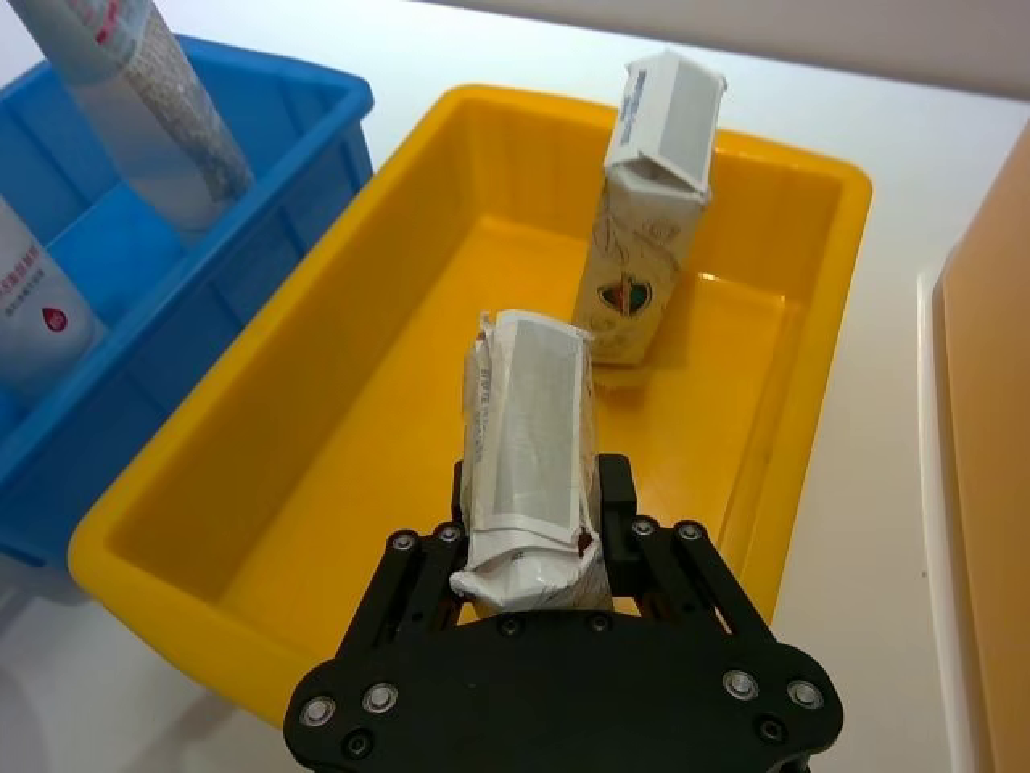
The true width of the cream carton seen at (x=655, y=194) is 1.2 in.
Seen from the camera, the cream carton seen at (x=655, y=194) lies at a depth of 7.4 in.
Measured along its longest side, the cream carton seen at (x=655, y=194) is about 4.5 in.
